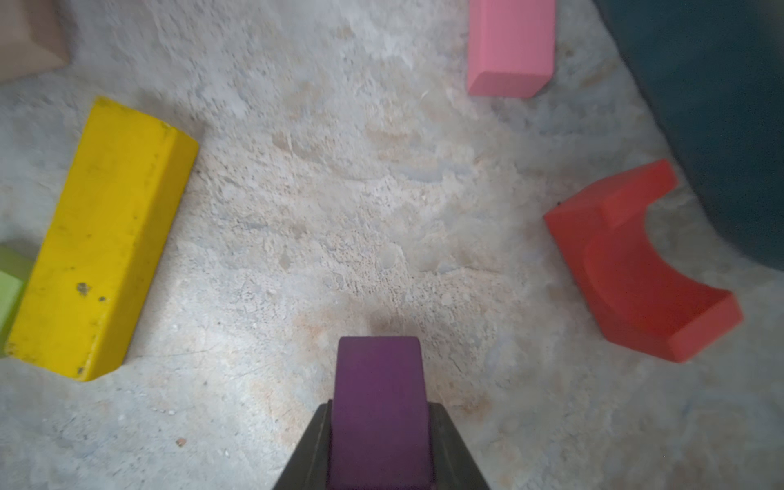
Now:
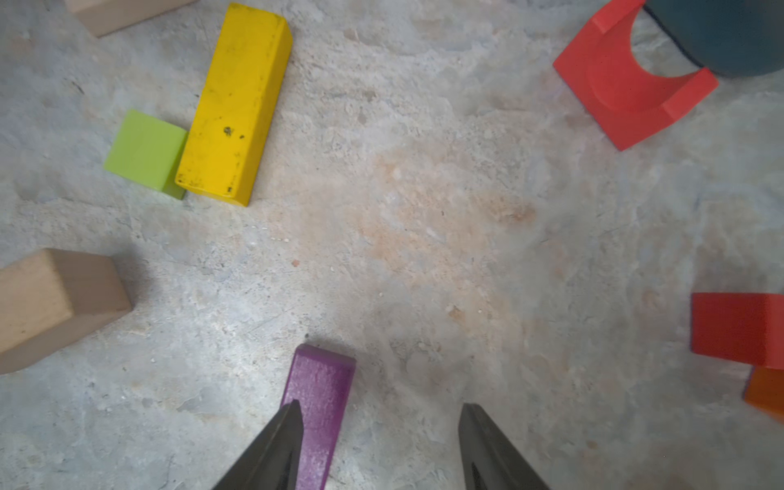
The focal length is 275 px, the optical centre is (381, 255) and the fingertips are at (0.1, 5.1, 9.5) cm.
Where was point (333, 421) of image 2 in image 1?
out of view
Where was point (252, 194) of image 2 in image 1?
[129, 351]
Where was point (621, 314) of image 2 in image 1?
out of view
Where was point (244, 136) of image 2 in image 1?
[105, 298]
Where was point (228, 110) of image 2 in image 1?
[84, 258]
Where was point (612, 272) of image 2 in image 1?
[569, 484]
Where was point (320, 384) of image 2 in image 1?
out of view
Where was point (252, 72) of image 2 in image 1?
[123, 206]
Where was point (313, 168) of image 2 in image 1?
[214, 322]
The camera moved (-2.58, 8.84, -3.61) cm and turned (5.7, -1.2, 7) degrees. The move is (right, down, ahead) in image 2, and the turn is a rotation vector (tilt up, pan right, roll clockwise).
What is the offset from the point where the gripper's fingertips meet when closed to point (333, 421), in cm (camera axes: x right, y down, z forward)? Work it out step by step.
Same point in image 1: out of view, so can't triangulate
Estimated depth ≈ 12.2 cm
Right of the camera ≈ -2.1 cm
Down from the camera ≈ 6.8 cm
From the fingertips = (right, down, depth) - fingertips = (-2.1, 6.8, 12.2) - (0.1, 5.1, 9.5) = (-2.2, 1.7, 2.7) cm
Between the fingers? no
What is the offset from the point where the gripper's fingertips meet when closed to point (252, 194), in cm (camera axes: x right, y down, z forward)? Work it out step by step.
Same point in image 1: (129, 351)
Lens distortion: small
With the camera's turn undone = (129, 351) rotated by (-5.7, 1.2, -7) degrees = (144, 412)
Shift in y = 412 - 194 = 218 px
Pixels from centre = 412 - 255 = 157 px
Depth = (focal length * move down - pixels from centre * move ahead) / shift = (275 * 8.84 - 157 * (-3.61)) / 218 = (2431 - (-566.77)) / 218 = 2997.77 / 218 = 13.8 cm
Right of the camera ≈ -6.5 cm
Down from the camera ≈ -2.8 cm
From the fingertips = (right, down, depth) - fingertips = (-6.5, -2.8, 13.8) - (0.1, 5.1, 9.5) = (-6.6, -7.9, 4.3) cm
Between the fingers? no
